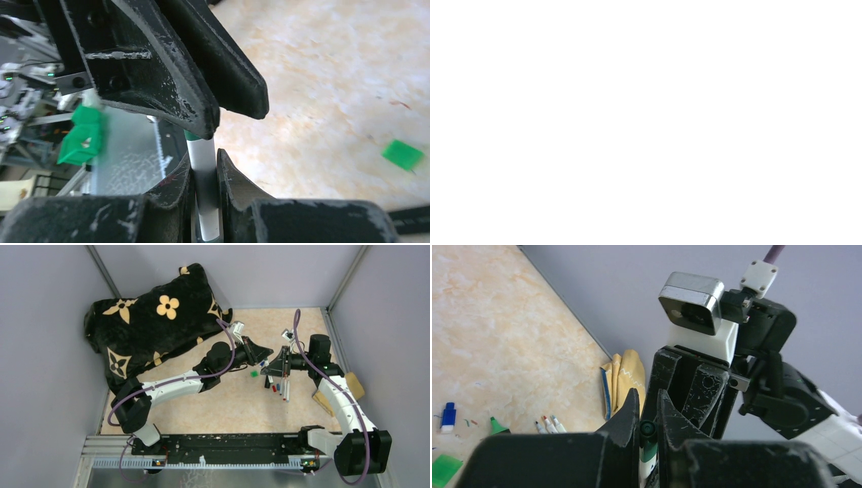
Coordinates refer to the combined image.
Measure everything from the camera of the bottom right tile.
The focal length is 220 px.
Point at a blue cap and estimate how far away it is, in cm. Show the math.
Location: (448, 416)
Endpoints: (447, 425), (450, 402)
Size in pixels = sqrt((450 - 447)^2 + (425 - 402)^2) = 23 px
Actual size: about 3.1 cm
Distance from the camera = focal length * actual size / size in pixels = 220 * 3.1 / 23 = 29.7 cm
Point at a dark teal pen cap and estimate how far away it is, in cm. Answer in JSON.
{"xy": [648, 429], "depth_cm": 12.4}
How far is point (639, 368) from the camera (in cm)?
63.0
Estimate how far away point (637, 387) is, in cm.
60.0
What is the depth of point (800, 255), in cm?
45.4
